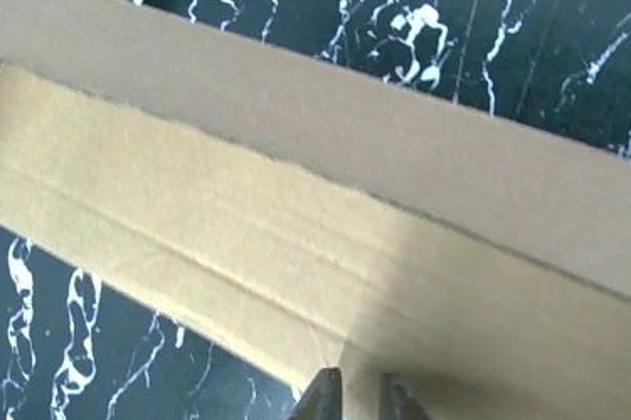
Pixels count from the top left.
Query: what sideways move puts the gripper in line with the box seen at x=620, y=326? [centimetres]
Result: right 5.3
